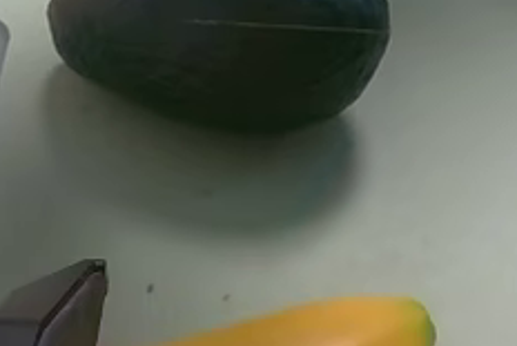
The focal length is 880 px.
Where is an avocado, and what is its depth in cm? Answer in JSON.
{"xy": [241, 16], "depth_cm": 19.9}
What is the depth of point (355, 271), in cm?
21.1
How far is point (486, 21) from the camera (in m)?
0.271
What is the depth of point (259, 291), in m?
0.207
